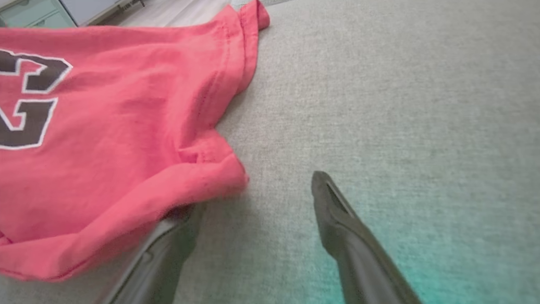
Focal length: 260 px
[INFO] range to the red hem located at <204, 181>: 9.7 cm.
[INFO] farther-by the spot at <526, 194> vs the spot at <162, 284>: 3.4 cm.
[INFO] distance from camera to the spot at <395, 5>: 22.4 cm.
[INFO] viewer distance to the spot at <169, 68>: 19.9 cm.
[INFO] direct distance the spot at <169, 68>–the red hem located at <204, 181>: 13.9 cm.
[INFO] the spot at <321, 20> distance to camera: 23.6 cm.
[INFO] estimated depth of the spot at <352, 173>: 12.1 cm.
